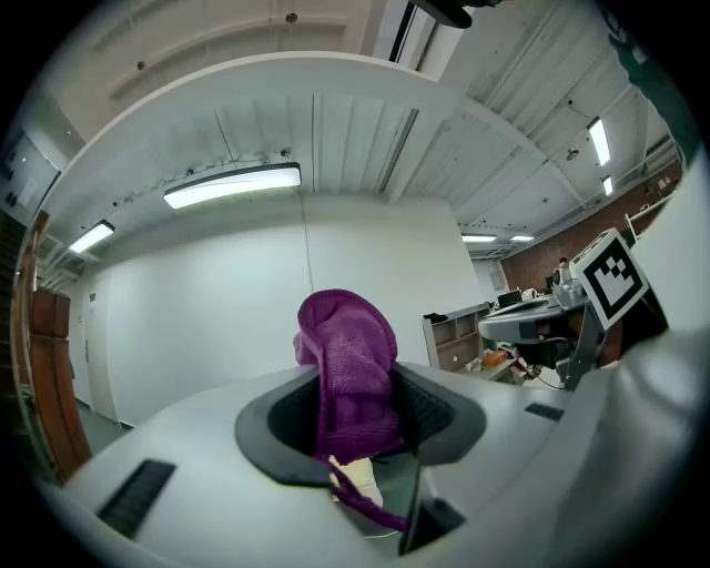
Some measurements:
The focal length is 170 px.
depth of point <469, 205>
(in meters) 2.34 m
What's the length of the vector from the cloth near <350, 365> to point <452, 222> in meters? 2.41 m
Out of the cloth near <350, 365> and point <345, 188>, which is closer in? the cloth near <350, 365>
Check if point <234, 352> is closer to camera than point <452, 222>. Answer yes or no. yes
